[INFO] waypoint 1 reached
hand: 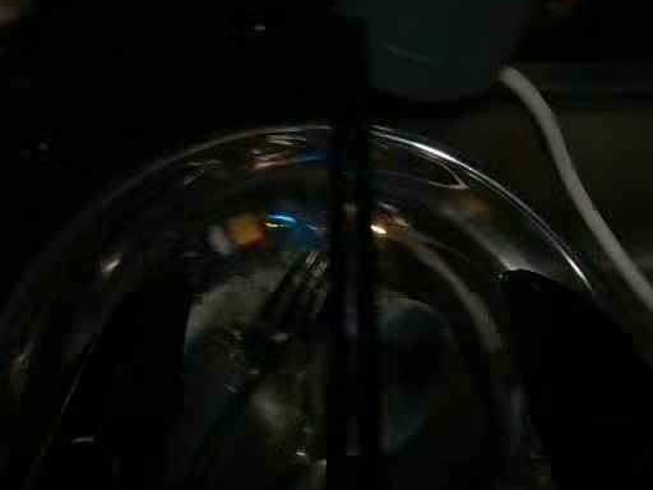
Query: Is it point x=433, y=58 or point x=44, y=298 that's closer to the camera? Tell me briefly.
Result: Looking at point x=433, y=58 and point x=44, y=298, the camera sits closer to point x=44, y=298.
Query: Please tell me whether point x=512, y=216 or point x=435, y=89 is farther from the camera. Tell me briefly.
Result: For point x=512, y=216 versus point x=435, y=89, the deeper object is point x=435, y=89.
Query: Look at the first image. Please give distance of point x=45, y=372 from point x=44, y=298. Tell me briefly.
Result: As the crow flies, point x=45, y=372 to point x=44, y=298 is 0.021 metres.
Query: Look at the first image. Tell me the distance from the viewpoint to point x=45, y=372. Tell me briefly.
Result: Point x=45, y=372 appears at a camera distance of 0.143 metres.
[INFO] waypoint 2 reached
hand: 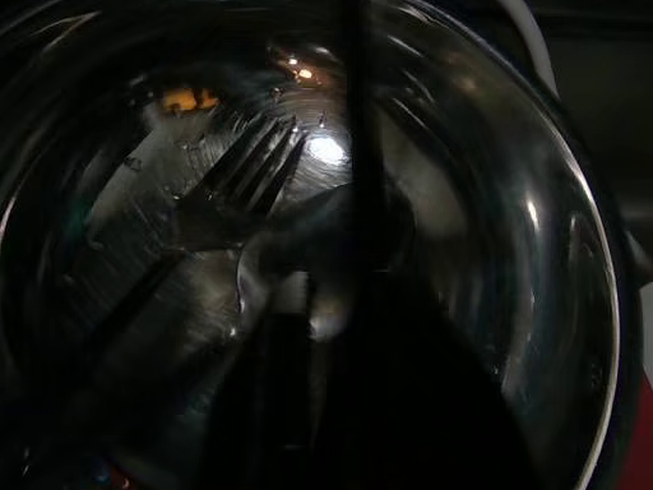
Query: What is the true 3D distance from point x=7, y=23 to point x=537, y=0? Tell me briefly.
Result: Point x=537, y=0 lies at a distance from point x=7, y=23 of about 0.295 metres.
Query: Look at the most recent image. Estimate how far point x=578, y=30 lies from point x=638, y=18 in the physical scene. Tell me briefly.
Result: The 3D distance between point x=638, y=18 and point x=578, y=30 comes to 0.038 metres.
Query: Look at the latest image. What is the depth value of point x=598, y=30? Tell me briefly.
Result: Relative to the camera, point x=598, y=30 sits at a depth of 0.321 metres.
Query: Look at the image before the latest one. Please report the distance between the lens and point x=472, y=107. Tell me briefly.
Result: Point x=472, y=107 appears at a camera distance of 0.323 metres.
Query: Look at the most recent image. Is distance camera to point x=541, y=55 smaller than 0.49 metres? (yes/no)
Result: Yes.
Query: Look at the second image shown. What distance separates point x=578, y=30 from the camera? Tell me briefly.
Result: The distance from the camera to point x=578, y=30 is 0.319 metres.
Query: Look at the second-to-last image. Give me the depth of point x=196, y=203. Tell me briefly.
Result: In camera coordinates, point x=196, y=203 has a depth of 0.181 metres.
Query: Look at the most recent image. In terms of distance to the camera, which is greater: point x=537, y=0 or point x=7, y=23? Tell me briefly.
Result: Comparing point x=7, y=23 and point x=537, y=0, the more distant object is point x=537, y=0.
